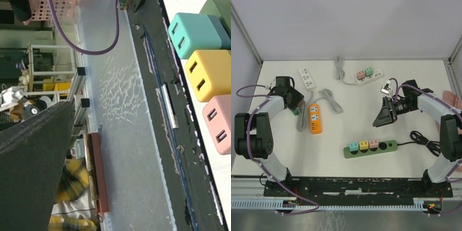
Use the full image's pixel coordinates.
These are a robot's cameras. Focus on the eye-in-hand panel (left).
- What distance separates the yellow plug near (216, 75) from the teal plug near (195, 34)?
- about 44 millimetres
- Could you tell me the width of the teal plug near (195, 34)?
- about 49 millimetres
